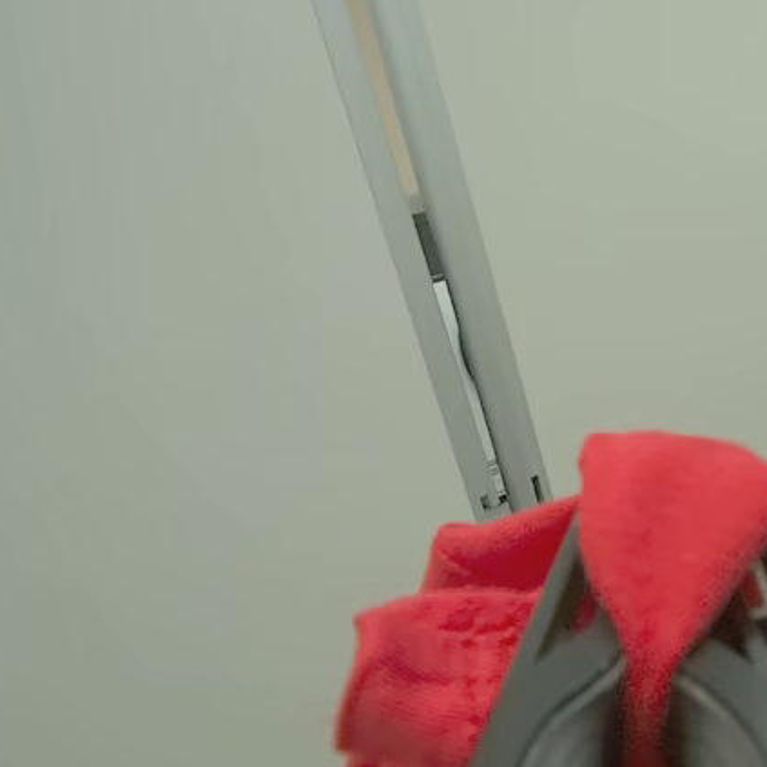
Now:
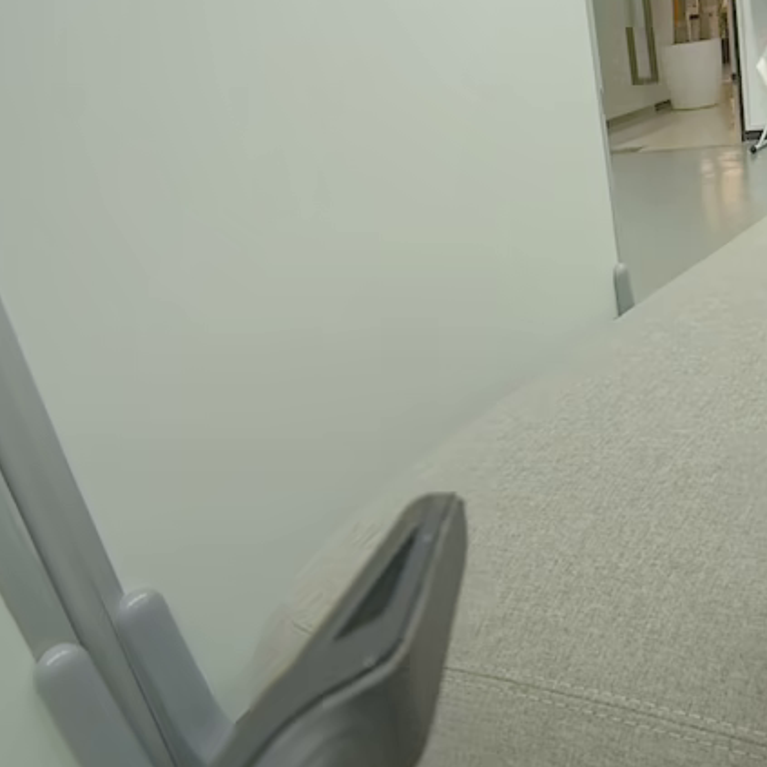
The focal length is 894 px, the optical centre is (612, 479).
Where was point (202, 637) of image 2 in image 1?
hidden
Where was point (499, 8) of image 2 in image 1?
out of view
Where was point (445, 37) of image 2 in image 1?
out of view
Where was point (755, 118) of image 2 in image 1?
out of view
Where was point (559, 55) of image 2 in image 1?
out of view
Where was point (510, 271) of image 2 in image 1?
out of view
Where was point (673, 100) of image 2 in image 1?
out of view
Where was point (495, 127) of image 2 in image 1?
out of view
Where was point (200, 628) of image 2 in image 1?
hidden
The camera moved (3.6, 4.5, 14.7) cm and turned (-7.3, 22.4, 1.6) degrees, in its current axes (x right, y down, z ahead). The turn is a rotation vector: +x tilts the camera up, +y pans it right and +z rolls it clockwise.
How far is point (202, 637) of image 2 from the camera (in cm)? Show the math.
Match in image 1: hidden, so can't triangulate
Depth ≈ 73.1 cm
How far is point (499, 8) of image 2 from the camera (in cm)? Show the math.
Match in image 1: out of view, so can't triangulate
Depth ≈ 106.1 cm
